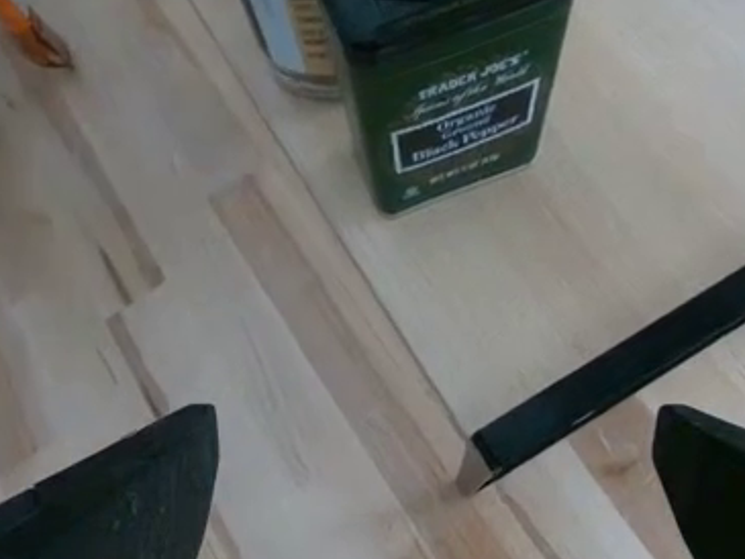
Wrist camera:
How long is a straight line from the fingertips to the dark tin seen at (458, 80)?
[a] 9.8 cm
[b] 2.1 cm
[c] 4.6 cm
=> a
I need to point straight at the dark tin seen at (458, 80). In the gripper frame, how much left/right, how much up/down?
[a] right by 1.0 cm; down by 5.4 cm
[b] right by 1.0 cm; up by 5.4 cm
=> b
